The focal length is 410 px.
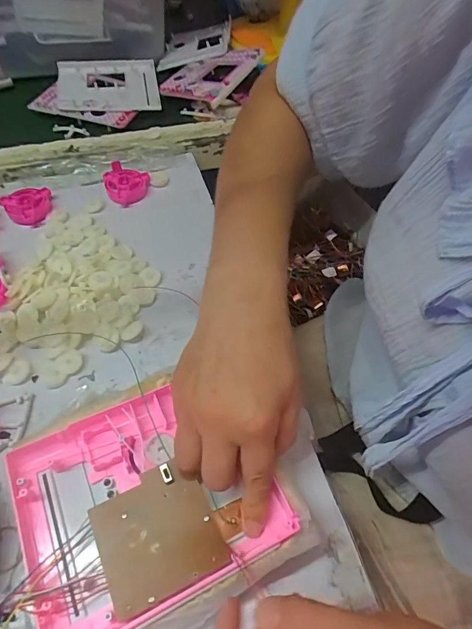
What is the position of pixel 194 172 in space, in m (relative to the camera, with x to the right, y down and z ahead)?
(-0.054, -0.186, 0.538)

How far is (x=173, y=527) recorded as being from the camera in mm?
272

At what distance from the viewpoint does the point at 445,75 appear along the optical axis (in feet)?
0.81

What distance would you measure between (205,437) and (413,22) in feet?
0.87

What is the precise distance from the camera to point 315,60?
308 mm

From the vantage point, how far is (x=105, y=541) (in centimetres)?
26.4

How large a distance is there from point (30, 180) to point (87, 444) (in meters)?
0.37

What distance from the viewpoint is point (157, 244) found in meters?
0.46

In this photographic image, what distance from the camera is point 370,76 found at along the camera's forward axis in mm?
278

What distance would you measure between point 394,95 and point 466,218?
0.294 ft

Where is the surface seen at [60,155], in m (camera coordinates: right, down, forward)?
(-0.226, -0.205, 0.531)

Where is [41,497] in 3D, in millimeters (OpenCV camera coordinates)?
(-132, 125, 281)

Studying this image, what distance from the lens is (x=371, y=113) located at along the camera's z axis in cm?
27.9

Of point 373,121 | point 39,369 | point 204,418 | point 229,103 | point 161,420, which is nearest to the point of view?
point 204,418

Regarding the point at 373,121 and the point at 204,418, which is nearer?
the point at 204,418

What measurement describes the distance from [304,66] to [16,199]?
347 mm

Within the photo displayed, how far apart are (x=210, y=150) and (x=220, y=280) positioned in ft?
1.18

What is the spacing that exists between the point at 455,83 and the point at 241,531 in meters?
0.31

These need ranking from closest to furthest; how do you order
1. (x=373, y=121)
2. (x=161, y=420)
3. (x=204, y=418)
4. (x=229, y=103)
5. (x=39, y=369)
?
(x=204, y=418), (x=373, y=121), (x=161, y=420), (x=39, y=369), (x=229, y=103)

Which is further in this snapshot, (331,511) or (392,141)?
(331,511)

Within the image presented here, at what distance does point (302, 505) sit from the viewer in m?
0.28

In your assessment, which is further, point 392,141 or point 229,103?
point 229,103

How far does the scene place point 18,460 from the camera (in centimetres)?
28.6
